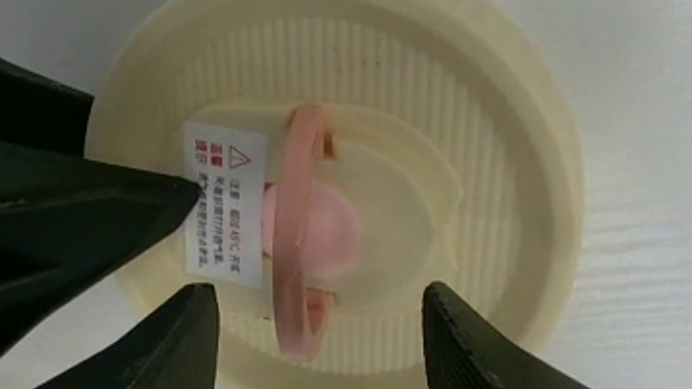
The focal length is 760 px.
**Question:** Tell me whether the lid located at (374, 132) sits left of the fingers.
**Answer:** nope

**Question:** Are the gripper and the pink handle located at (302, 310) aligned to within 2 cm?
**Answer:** yep

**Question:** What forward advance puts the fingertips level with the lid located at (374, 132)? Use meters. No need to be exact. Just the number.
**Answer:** 0.03

